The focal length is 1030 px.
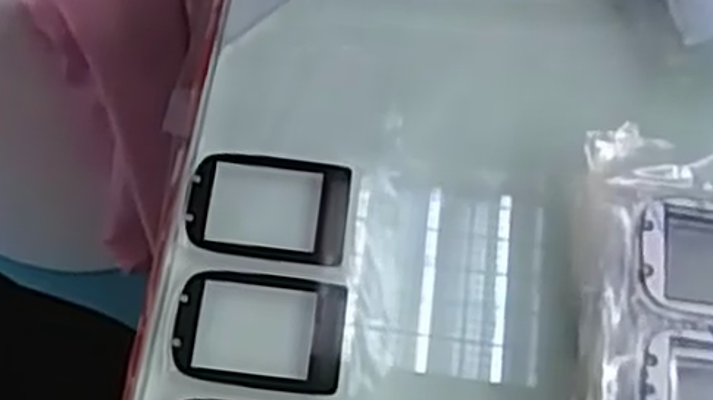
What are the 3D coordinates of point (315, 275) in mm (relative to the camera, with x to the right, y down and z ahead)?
(-13, 24, 321)

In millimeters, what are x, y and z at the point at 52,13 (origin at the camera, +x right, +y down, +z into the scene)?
(-175, -107, 588)

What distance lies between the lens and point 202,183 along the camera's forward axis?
0.33m

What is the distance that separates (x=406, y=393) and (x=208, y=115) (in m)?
0.11

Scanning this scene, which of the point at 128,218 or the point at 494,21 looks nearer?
the point at 494,21

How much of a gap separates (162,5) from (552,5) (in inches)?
11.60

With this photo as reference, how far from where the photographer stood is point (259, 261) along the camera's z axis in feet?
1.06

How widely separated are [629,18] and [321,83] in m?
0.12

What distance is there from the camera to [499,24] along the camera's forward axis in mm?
368

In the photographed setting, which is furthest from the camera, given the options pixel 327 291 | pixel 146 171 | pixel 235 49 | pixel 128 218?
pixel 128 218

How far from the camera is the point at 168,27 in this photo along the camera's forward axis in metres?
0.61

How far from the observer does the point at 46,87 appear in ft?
2.10

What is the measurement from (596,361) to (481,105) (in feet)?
0.34

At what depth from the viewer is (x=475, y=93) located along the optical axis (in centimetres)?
35.0

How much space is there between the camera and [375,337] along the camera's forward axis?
31.5cm

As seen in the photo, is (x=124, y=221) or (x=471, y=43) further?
(x=124, y=221)

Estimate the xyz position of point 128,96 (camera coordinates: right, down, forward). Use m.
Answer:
(-0.141, -0.064, 0.632)

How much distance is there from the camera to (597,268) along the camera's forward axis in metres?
0.30

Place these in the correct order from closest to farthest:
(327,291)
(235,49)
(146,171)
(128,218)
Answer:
(327,291), (235,49), (146,171), (128,218)

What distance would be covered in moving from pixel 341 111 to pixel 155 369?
0.11 m

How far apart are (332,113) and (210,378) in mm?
98

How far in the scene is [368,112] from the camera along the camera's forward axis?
34.5 cm
